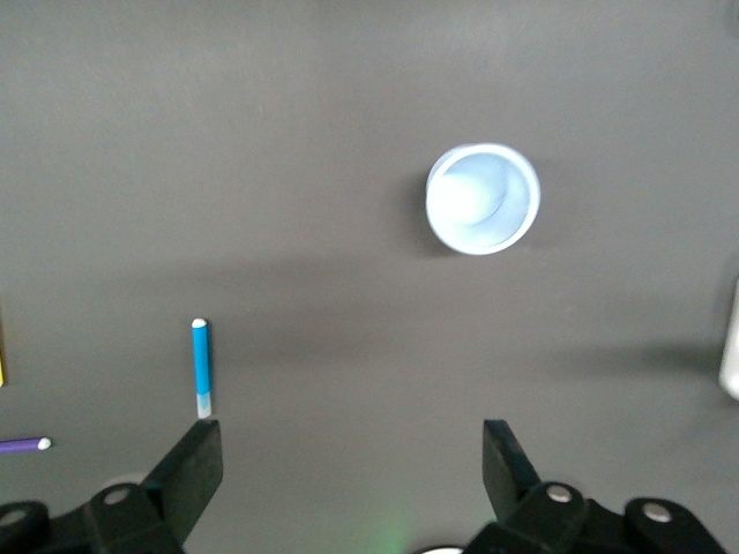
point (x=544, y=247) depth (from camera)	18 in
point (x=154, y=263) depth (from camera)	20 in
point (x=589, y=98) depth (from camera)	17 in
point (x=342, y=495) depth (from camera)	23 in
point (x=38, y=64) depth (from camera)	17 in
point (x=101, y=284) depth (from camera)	20 in
